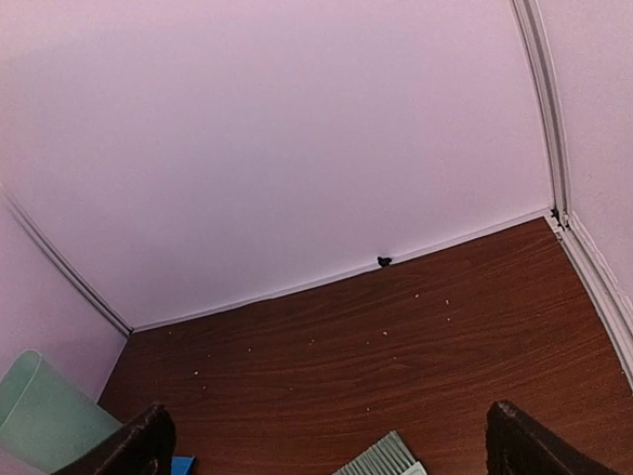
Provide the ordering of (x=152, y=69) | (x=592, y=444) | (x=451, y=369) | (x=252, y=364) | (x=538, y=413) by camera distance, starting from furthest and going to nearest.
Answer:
(x=252, y=364), (x=152, y=69), (x=451, y=369), (x=538, y=413), (x=592, y=444)

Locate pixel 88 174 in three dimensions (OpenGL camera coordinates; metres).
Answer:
(-0.505, 0.137, -0.696)

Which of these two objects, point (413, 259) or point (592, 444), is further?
point (413, 259)

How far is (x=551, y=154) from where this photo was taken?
53.6cm

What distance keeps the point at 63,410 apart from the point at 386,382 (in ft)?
1.889

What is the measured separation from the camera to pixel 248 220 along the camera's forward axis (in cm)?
71.8

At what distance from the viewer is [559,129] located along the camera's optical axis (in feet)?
1.619

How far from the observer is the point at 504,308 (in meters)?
0.497

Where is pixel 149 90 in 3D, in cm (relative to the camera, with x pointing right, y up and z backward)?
(-29.8, 26.0, -57.2)

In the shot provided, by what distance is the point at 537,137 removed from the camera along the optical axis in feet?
1.766

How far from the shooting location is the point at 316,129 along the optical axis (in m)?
0.590

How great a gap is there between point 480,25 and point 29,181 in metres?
1.027

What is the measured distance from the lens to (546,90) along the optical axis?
0.470 meters

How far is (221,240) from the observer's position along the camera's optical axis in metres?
0.758

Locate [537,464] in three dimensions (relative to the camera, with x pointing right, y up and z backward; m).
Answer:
(0.050, -0.052, -0.062)

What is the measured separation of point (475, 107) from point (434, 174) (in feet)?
0.457

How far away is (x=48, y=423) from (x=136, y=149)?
546mm

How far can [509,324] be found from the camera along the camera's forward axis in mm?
474

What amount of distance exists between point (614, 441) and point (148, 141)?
33.71 inches

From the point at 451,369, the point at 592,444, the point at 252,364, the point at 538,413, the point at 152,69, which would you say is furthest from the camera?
the point at 252,364

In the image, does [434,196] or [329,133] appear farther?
[434,196]

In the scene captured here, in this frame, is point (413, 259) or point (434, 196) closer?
point (434, 196)

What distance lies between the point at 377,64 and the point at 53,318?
0.990m
